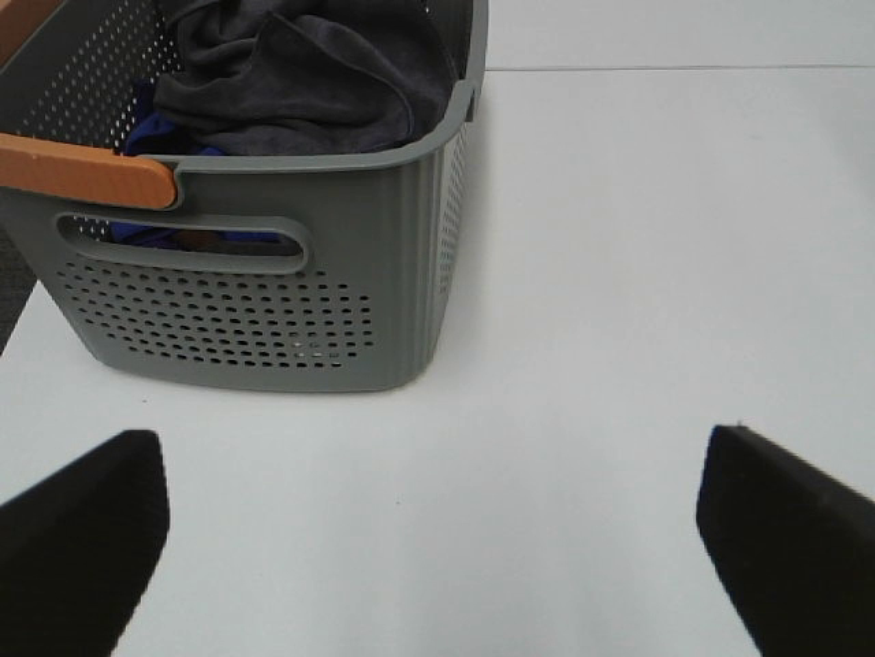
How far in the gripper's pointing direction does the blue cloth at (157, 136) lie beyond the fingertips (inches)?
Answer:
Looks like 15.8 inches.
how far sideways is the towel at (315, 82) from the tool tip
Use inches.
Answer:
3.1 inches left.
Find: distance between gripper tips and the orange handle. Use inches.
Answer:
Close to 9.3 inches.
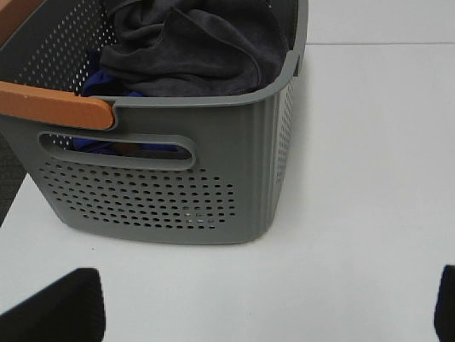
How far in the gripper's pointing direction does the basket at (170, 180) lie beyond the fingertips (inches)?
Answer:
Looks like 8.8 inches.
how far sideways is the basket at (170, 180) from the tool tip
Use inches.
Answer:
3.1 inches left.
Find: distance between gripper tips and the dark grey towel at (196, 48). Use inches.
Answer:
Close to 16.3 inches.
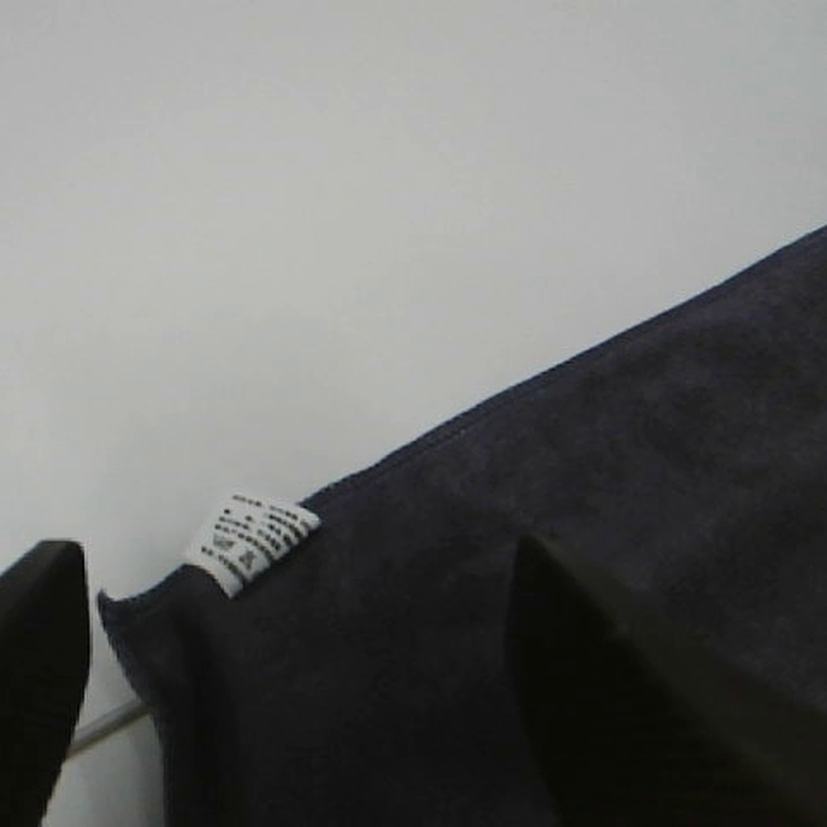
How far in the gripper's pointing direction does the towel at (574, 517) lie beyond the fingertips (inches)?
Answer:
Looks like 3.2 inches.
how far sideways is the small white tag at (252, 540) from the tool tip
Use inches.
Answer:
0.4 inches left.
